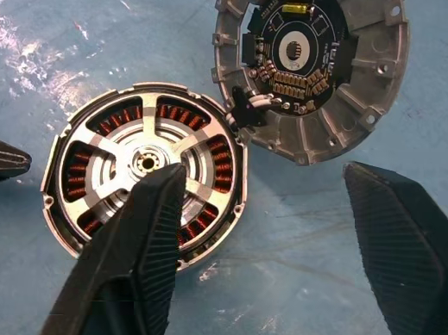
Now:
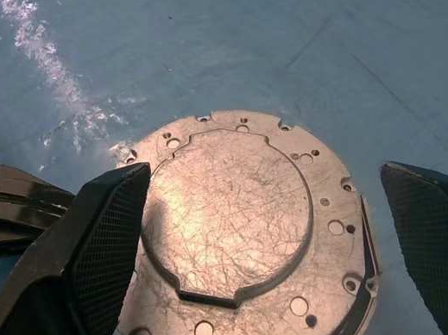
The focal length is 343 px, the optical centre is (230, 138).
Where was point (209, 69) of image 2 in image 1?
[115, 25]
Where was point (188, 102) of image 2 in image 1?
[96, 59]
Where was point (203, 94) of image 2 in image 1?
[109, 50]
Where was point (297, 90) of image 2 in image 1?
[194, 45]
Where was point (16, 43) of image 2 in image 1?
out of view
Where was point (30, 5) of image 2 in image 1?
out of view
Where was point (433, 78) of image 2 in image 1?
hidden
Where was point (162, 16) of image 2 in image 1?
out of view
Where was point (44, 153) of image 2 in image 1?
out of view
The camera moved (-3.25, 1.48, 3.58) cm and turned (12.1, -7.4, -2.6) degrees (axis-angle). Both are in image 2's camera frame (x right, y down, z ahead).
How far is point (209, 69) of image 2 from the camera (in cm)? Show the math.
Same point in image 1: (115, 25)
Lens distortion: small
Without the rotation = (115, 25) rotated by (-12.1, 7.4, 2.6) degrees = (170, 100)
Disparity in x = 170 - 209 = -39 px
Pixels from centre = 170 - 230 = -60 px
Depth = (focal length * move right - pixels from centre * move ahead) / disparity = (343 * (-3.25) - (-60) * 3.58) / (-39) = (-1114.75 - (-214.8)) / (-39) = -899.95 / (-39) = 23.1 cm
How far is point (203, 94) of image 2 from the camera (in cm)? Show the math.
Same point in image 1: (109, 50)
Lens distortion: small
Without the rotation = (109, 50) rotated by (-12.1, 7.4, 2.6) degrees = (162, 122)
Disparity in x = 162 - 203 = -41 px
Pixels from centre = 162 - 230 = -68 px
Depth = (focal length * move right - pixels from centre * move ahead) / disparity = (343 * (-3.25) - (-68) * 3.58) / (-41) = (-1114.75 - (-243.44)) / (-41) = -871.31 / (-41) = 21.3 cm
